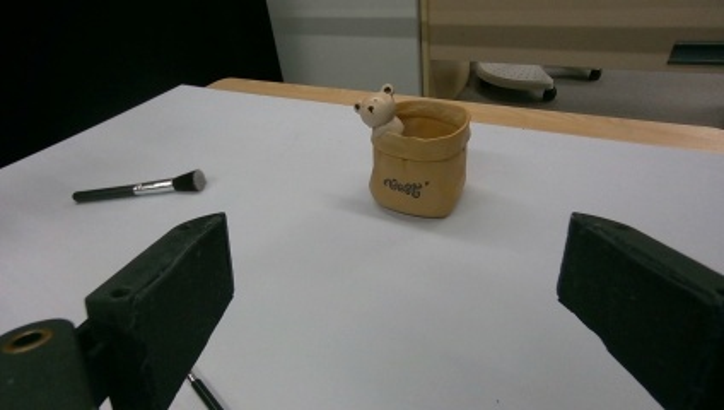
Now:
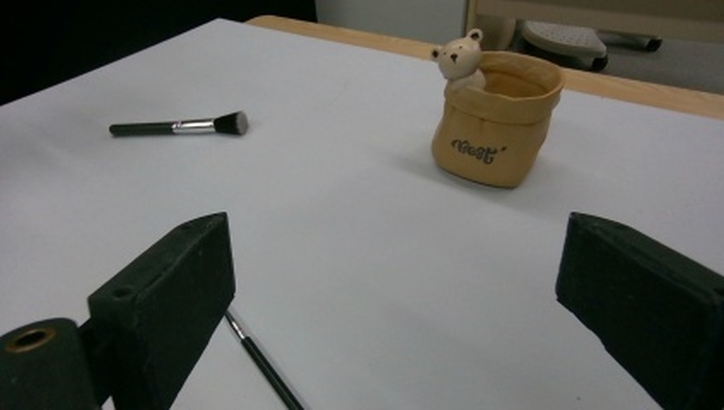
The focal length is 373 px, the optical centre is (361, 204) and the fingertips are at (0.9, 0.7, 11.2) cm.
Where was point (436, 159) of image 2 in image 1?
[375, 198]
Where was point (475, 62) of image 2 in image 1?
[390, 111]
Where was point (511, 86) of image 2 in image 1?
[433, 127]
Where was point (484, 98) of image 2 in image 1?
[401, 141]
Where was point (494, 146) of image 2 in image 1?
[418, 181]
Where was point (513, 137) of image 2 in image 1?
[432, 172]
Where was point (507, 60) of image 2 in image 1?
[425, 106]
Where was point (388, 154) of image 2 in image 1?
[333, 197]
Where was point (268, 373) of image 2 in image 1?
out of view
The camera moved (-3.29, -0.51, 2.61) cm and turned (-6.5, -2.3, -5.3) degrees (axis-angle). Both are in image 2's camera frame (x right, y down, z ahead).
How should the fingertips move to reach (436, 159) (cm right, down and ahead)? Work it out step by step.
In image 1: (375, 198)
Lens distortion: small
Corrected for the turn = (375, 198) rotated by (6.5, 2.3, 5.3) degrees = (393, 157)
Parallax in x = 393 - 436 = -43 px
Pixels from centre = 393 - 361 = 32 px
Depth = (focal length * move right - pixels from centre * move ahead) / parallax = (373 * (-3.29) - 32 * 2.61) / (-43) = (-1227.17 - 83.52) / (-43) = -1310.69 / (-43) = 30.5 cm
Right of the camera = (x - centre x) * depth / focal length = (436 - 361) * 30.5 / 373 = 6.1 cm
Down from the camera = (y - centre y) * depth / focal length = (159 - 204) * 30.5 / 373 = -3.7 cm
From the fingertips = (right, down, depth) - fingertips = (6.1, -3.7, 30.5) - (0.9, 0.7, 11.2) = (5.2, -4.4, 19.3) cm
Between the fingers? no
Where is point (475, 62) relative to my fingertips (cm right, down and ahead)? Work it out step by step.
In image 1: (390, 111)
Lens distortion: small
Corrected for the turn = (390, 111) rotated by (6.5, 2.3, 5.3) degrees = (417, 68)
Parallax in x = 417 - 475 = -58 px
Pixels from centre = 417 - 361 = 56 px
Depth = (focal length * move right - pixels from centre * move ahead) / parallax = (373 * (-3.29) - 56 * 2.61) / (-58) = (-1227.17 - 146.16) / (-58) = -1373.33 / (-58) = 23.7 cm
Right of the camera = (x - centre x) * depth / focal length = (475 - 361) * 23.7 / 373 = 7.2 cm
Down from the camera = (y - centre y) * depth / focal length = (62 - 204) * 23.7 / 373 = -9.0 cm
From the fingertips = (right, down, depth) - fingertips = (7.2, -9.0, 23.7) - (0.9, 0.7, 11.2) = (6.3, -9.7, 12.5) cm
Between the fingers? no
